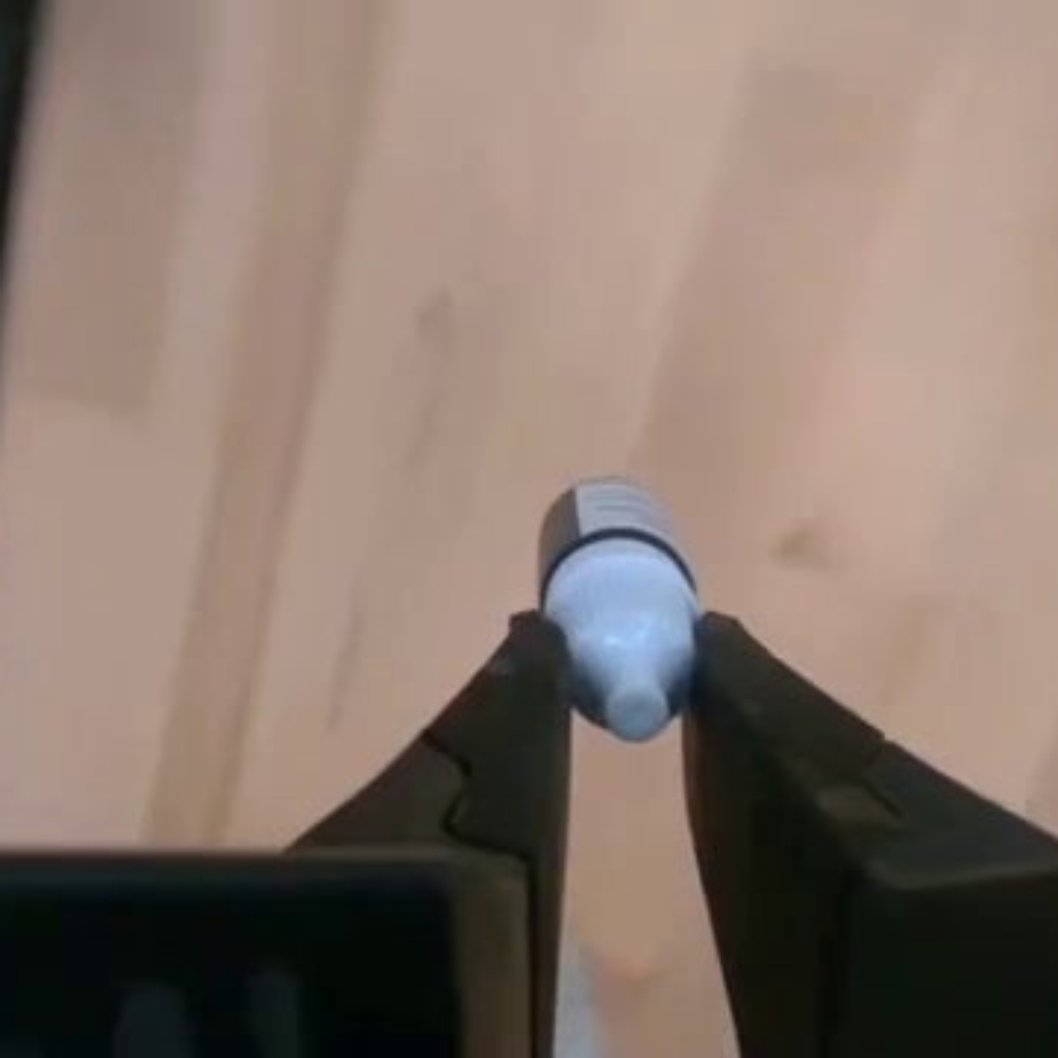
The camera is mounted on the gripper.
### Any idea how wide the small bottle at (618, 612) is? Use centimeters. Digits only.
1.6

